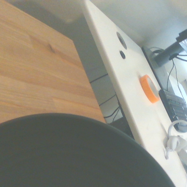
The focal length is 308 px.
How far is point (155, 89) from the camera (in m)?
1.187
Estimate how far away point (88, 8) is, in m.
0.933
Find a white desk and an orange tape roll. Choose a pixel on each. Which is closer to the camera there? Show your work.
White desk: at (126, 76), depth: about 98.2 cm
Orange tape roll: at (150, 88), depth: about 109.7 cm
Depths: 98.2 < 109.7
Answer: white desk
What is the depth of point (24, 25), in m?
0.570
